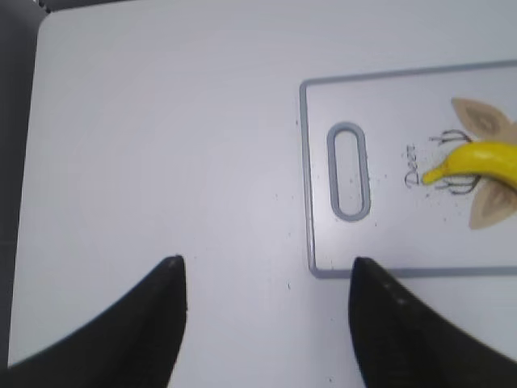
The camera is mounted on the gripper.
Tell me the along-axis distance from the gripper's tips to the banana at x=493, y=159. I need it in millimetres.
258 mm
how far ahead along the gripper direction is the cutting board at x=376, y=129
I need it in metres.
0.32 m
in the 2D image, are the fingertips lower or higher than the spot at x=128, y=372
higher
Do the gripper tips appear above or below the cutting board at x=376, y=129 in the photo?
below
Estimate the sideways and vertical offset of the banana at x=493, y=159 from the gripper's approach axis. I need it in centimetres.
right by 21 cm, down by 4 cm
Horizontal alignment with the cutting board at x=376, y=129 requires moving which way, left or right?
right
